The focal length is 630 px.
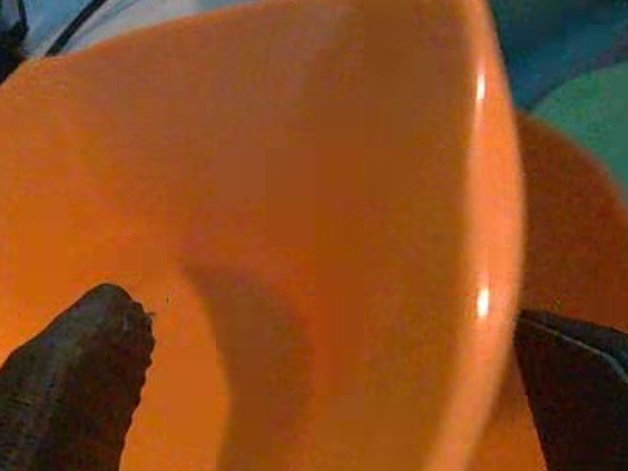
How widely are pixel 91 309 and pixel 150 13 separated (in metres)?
0.322

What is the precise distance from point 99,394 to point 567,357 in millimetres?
62

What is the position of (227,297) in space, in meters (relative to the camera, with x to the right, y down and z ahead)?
(-0.024, 0.017, 0.170)

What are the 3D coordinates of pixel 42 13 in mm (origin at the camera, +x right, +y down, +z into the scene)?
(-181, -148, 410)

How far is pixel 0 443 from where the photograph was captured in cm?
6.1

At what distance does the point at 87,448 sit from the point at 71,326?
1.7 centimetres

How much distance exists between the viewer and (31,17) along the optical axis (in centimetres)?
41.0

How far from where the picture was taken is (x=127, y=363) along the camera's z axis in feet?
0.294

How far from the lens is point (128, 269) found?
0.604 ft

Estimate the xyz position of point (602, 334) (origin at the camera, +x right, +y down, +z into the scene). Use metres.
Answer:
(0.037, 0.013, 0.083)

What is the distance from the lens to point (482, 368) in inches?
3.23

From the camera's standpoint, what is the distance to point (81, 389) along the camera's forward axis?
0.073 meters

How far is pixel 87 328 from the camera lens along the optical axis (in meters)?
0.081

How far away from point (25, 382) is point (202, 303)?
10.5cm

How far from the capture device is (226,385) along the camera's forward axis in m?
0.157

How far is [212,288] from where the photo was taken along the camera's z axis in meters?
0.173
